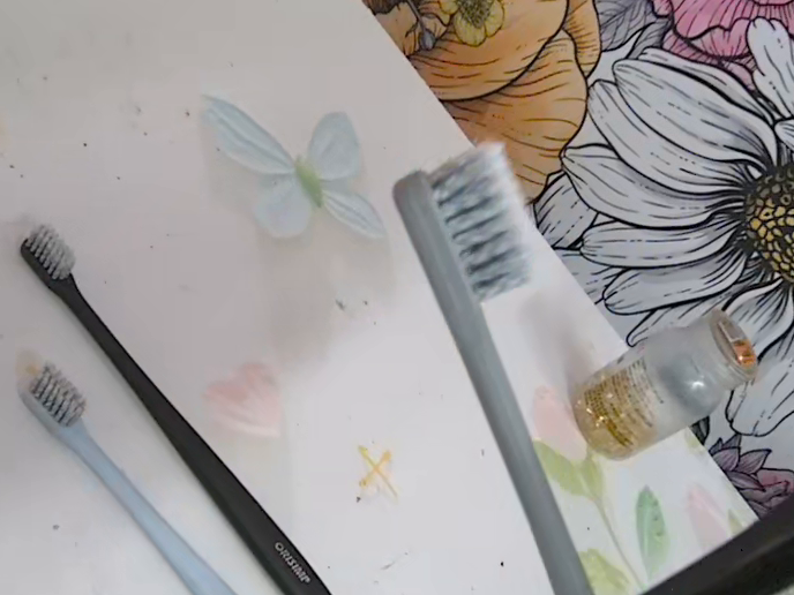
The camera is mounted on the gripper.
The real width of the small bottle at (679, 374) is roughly 5.0 cm.
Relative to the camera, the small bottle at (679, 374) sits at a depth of 42.3 cm.
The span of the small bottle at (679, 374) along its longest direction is 10.2 cm.
